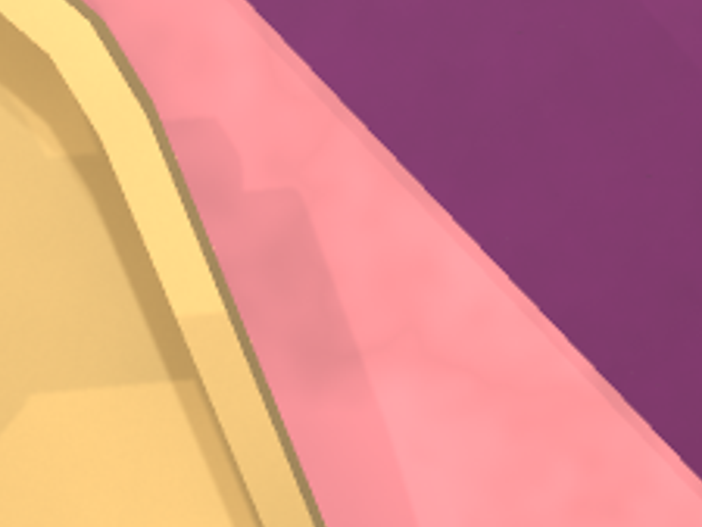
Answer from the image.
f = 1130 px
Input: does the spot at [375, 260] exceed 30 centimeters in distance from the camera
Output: no
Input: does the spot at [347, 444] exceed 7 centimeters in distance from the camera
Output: yes
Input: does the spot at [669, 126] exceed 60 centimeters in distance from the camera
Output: yes
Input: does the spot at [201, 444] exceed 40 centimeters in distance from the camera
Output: no
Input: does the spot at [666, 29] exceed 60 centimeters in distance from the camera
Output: yes
